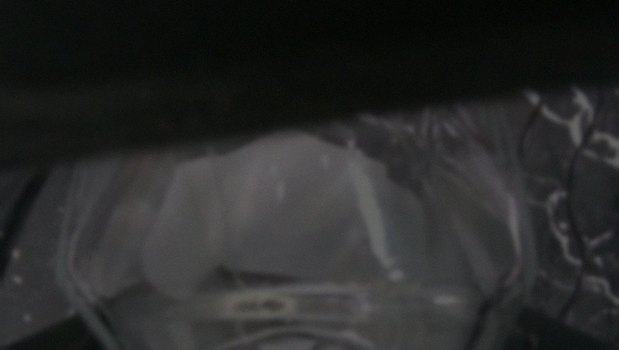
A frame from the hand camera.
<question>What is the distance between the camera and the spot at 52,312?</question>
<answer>0.23 m</answer>
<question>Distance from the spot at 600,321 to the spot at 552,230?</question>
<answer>0.06 m</answer>
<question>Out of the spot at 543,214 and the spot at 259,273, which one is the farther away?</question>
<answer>the spot at 543,214</answer>
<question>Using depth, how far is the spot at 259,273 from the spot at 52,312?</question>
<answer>0.20 m</answer>
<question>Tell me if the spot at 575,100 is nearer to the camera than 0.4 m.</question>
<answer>yes</answer>
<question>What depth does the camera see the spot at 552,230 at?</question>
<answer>0.29 m</answer>
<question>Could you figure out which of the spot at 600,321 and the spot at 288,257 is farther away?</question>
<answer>the spot at 600,321</answer>
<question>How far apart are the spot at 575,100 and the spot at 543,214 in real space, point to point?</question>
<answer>0.07 m</answer>
